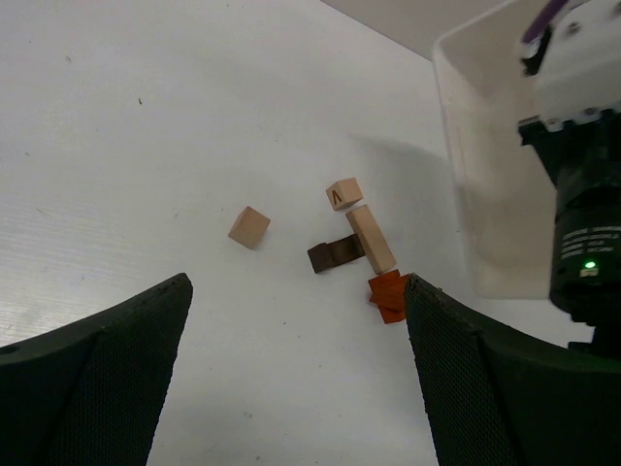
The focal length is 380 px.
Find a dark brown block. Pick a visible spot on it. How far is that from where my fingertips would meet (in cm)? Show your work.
Where the fingertips would meet: at (294, 279), depth ≈ 14.9 cm
Dark brown block: at (326, 256), depth ≈ 43.6 cm
Forward = object depth - fingertip depth = 43.6 - 14.9 = 28.7 cm
Right of the fingertips ≈ 2.4 cm
Down from the fingertips ≈ 0.6 cm
Straight-line distance = √(forward² + right² + down²) = √(28.7² + 2.4² + 0.6²) = 28.8 cm
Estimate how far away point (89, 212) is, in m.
0.355
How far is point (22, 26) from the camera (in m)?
0.375
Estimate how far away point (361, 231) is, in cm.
49.0
